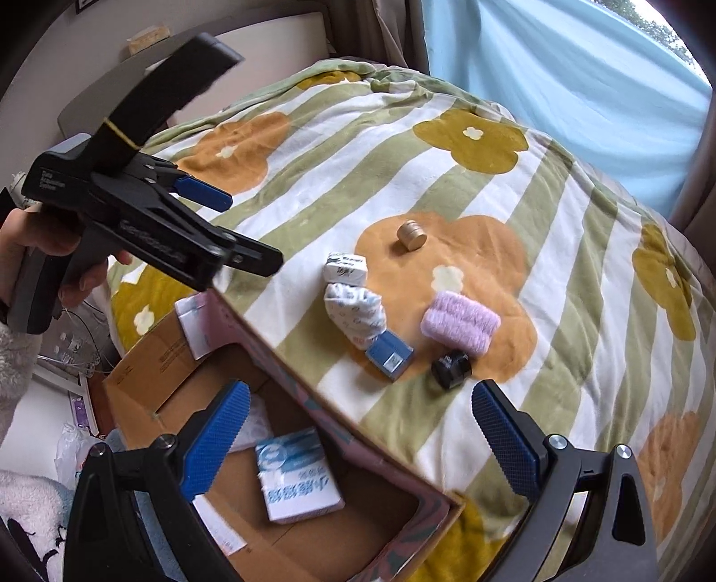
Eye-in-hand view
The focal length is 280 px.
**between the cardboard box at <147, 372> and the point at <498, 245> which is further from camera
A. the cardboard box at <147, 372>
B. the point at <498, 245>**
B. the point at <498, 245>

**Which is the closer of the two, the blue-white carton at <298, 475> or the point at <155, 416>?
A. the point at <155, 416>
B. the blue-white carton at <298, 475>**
B. the blue-white carton at <298, 475>

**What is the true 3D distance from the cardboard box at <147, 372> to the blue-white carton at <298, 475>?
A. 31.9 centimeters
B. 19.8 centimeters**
B. 19.8 centimeters

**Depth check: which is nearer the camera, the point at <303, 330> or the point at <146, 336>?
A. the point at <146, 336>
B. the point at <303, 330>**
A. the point at <146, 336>

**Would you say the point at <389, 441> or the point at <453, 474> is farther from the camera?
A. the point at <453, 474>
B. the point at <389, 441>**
B. the point at <389, 441>

